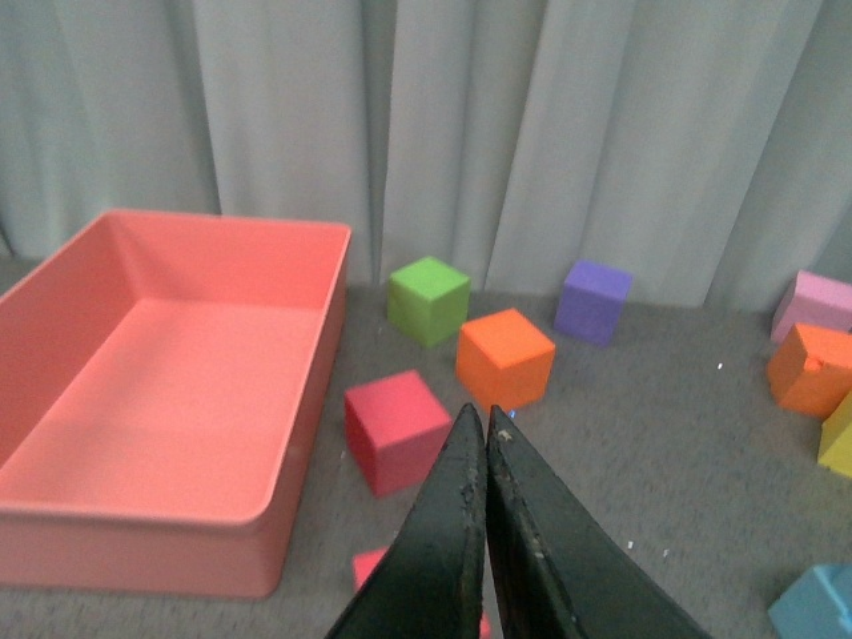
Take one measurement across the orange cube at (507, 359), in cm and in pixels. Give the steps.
Actual span ~ 8.8 cm
Endpoints: (457, 359), (553, 359)
Span in pixels = 553 - 457 = 96 px
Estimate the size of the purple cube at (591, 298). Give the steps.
Actual span ~ 8.3 cm
Endpoints: (578, 337), (604, 265)
Span in pixels = sqrt((604 - 578)**2 + (337 - 265)**2) = 77 px
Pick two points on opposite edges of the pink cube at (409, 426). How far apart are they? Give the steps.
Actual span ~ 8.1 cm
Endpoints: (351, 448), (447, 413)
Span in pixels = sqrt((447 - 351)**2 + (448 - 413)**2) = 102 px
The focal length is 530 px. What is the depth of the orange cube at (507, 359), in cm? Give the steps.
Depth = focal length * actual span / span in pixels = 530 * 8.8 / 96 = 48.6 cm
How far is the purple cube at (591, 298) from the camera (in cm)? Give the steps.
Depth = focal length * actual span / span in pixels = 530 * 8.3 / 77 = 57.1 cm
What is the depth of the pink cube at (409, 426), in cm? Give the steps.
Depth = focal length * actual span / span in pixels = 530 * 8.1 / 102 = 42.1 cm
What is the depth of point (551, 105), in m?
0.509
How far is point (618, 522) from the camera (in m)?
0.394
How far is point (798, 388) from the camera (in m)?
0.496
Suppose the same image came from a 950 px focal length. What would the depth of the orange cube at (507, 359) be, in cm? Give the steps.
Depth = focal length * actual span / span in pixels = 950 * 8.8 / 96 = 87.1 cm
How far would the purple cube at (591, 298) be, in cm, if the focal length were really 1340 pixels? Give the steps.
Depth = focal length * actual span / span in pixels = 1340 * 8.3 / 77 = 144.4 cm
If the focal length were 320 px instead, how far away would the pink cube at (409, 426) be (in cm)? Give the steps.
Depth = focal length * actual span / span in pixels = 320 * 8.1 / 102 = 25.4 cm
